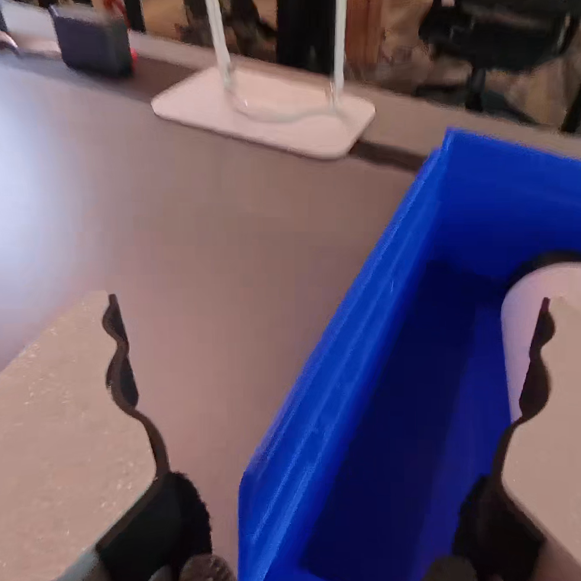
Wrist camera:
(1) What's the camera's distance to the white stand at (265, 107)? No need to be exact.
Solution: Roughly 55 cm.
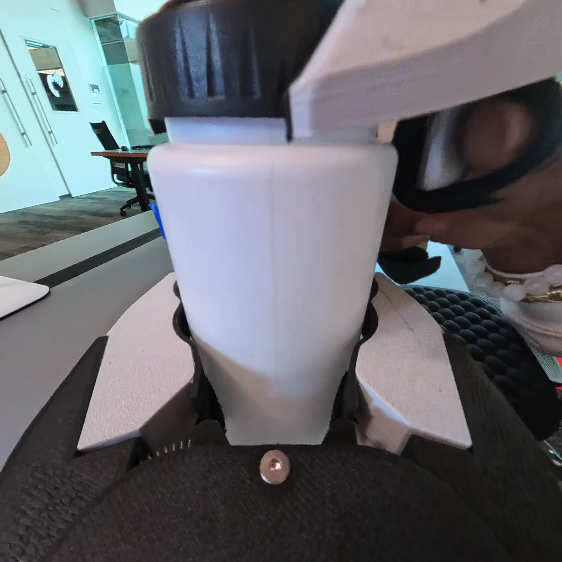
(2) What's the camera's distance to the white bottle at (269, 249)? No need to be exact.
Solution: Roughly 6 cm.
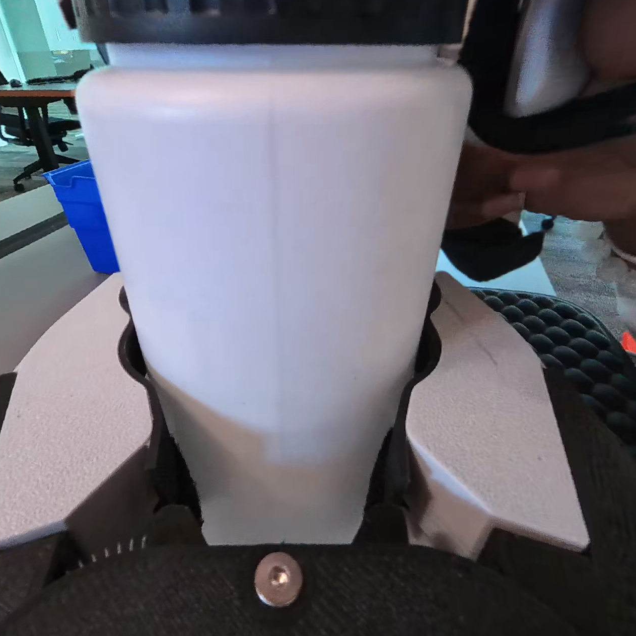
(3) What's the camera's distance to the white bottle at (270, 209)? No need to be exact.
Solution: Roughly 6 cm.
